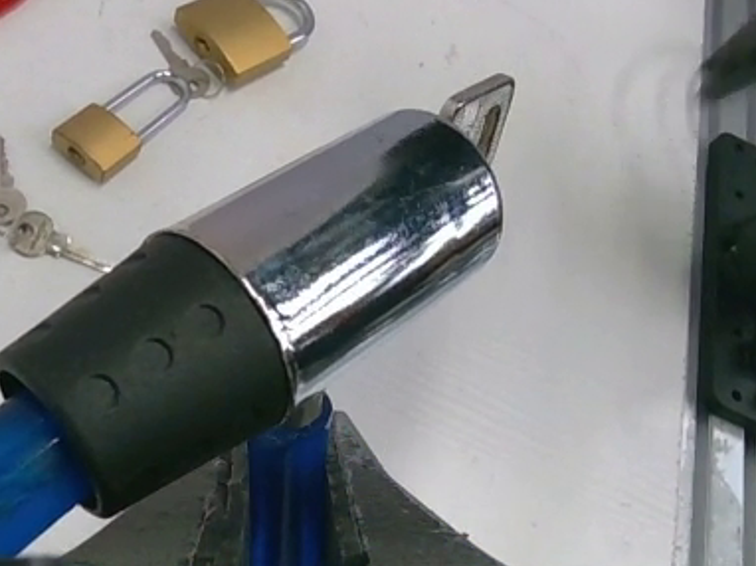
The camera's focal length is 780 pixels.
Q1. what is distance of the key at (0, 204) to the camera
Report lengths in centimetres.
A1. 32.2 centimetres.

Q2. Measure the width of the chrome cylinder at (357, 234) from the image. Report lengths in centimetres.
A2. 2.3 centimetres.

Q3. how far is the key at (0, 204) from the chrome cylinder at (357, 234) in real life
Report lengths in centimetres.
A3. 26.9 centimetres.

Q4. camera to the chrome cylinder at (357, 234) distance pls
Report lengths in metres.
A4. 0.089 metres.

